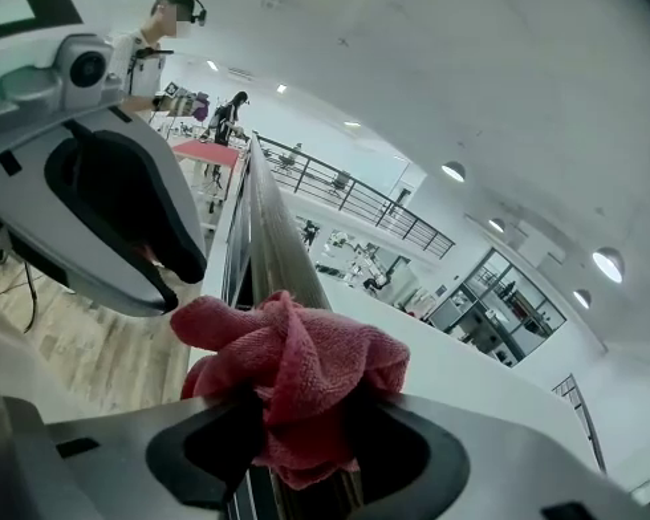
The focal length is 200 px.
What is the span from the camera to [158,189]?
8.5cm

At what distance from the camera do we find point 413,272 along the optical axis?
27.338ft

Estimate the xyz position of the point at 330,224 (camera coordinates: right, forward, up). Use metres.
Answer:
(0.157, 5.220, 0.915)

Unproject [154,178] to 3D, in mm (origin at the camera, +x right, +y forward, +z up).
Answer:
(-90, 84, 47)

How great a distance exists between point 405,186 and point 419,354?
18.735 ft

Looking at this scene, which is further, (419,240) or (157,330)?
(419,240)

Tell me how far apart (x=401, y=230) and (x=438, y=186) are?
1754mm

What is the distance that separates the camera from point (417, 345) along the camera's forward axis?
5.309 feet

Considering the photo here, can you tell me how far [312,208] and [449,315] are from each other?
258.05 inches

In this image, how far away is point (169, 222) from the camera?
89 millimetres

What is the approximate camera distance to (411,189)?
5.829m

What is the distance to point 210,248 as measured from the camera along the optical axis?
1.829 metres

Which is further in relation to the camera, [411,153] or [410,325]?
[411,153]

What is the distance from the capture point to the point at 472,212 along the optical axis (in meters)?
6.476

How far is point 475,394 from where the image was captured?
1.067 m

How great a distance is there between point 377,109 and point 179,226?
5.077m

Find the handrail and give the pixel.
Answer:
[264, 239]
